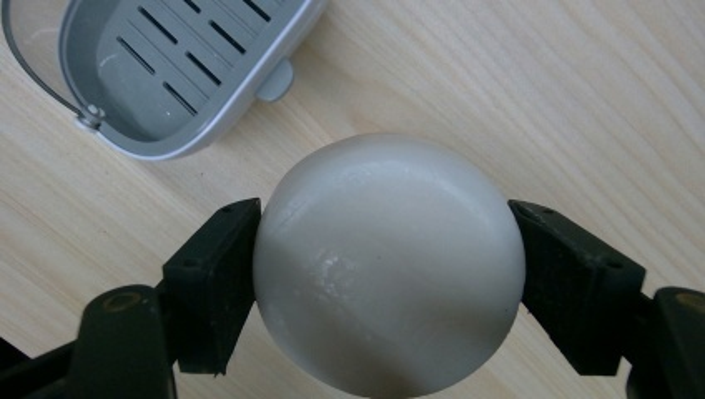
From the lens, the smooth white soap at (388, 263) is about 0.07 m away.
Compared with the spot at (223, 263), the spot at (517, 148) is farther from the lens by 0.13 m.
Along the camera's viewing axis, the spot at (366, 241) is 0.07 m out.
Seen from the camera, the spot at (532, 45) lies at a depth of 0.19 m.
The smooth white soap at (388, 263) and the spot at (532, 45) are 0.17 m apart.
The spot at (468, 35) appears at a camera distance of 0.19 m.
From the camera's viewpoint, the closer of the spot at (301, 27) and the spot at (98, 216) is the spot at (301, 27).
